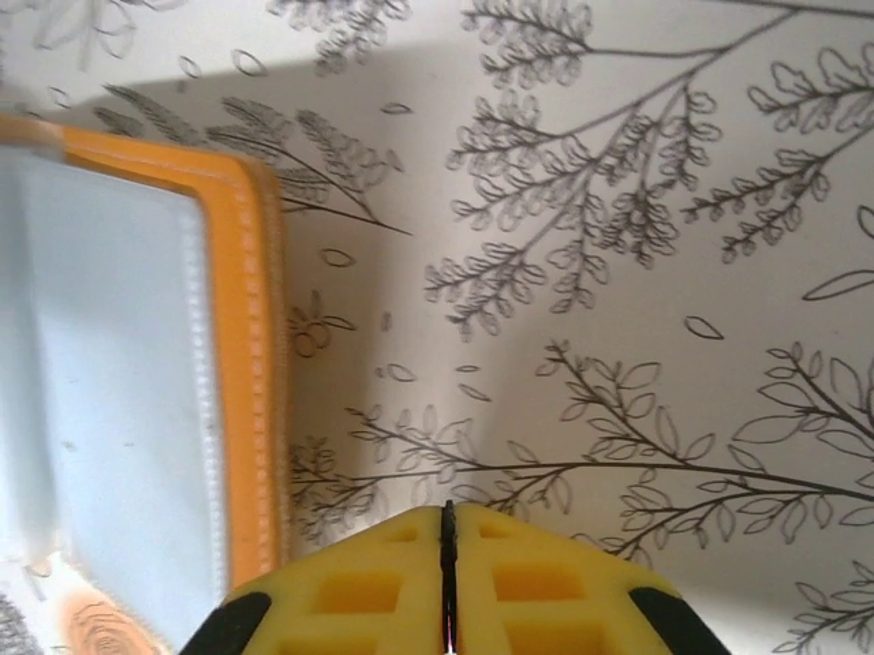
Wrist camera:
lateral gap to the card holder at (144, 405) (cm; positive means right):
-5.1
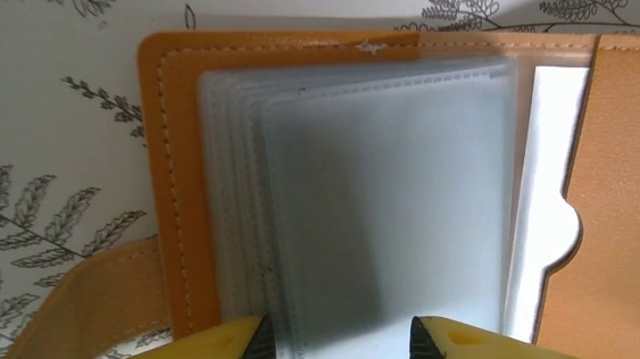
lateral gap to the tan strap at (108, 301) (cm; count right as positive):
-4.9
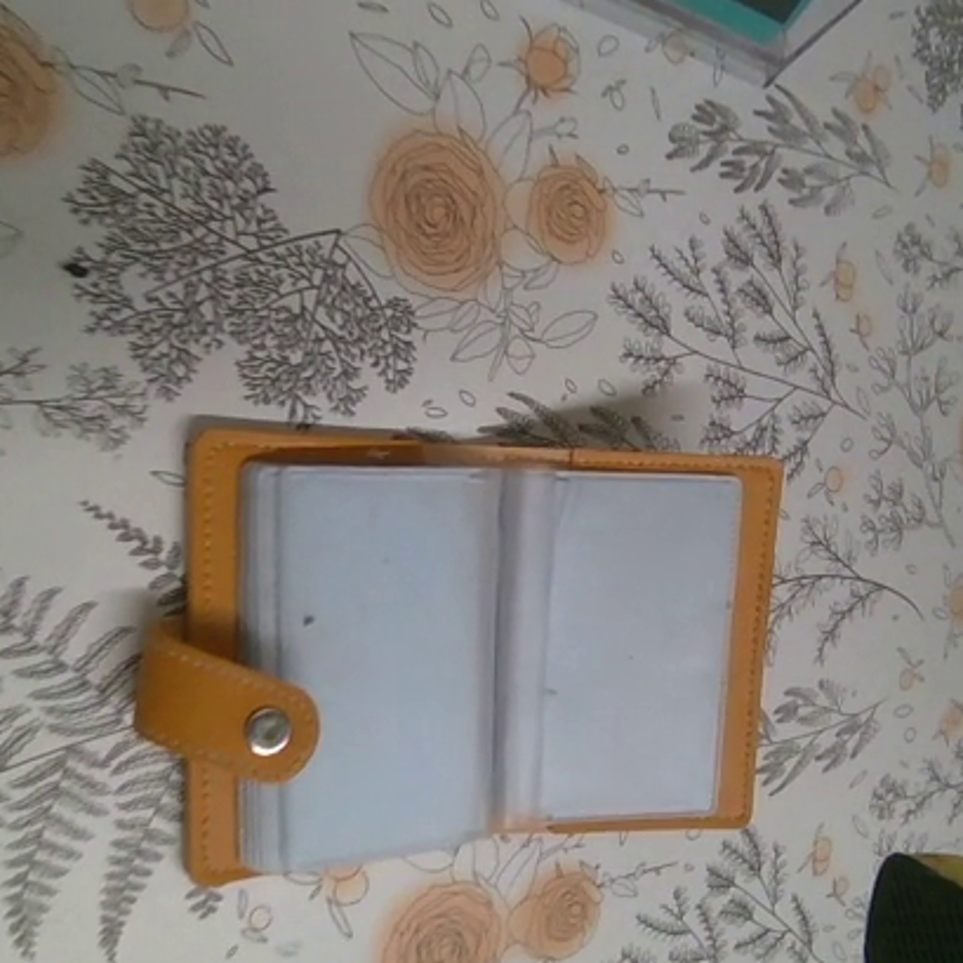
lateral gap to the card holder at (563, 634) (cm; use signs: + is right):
4.0
